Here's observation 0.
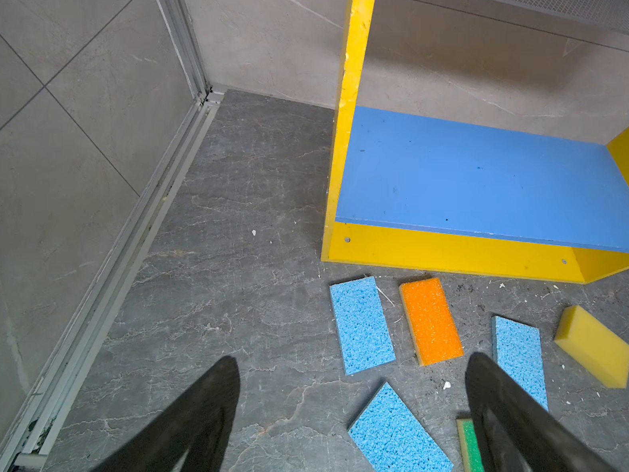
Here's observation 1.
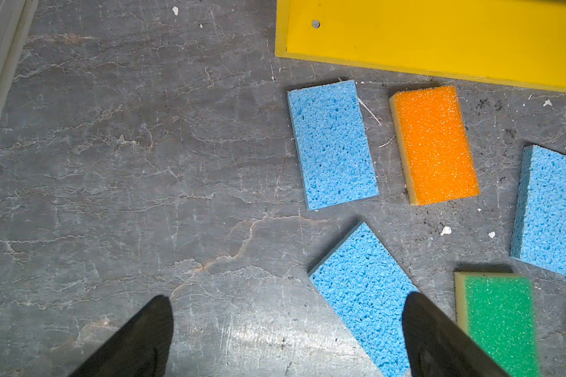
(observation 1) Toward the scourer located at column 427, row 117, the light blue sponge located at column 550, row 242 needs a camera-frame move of 12.6 centimetres to the left, 12.4 centimetres up and 0.7 centimetres forward.
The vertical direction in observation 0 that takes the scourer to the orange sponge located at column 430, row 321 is up.
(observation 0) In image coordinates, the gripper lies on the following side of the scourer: left.
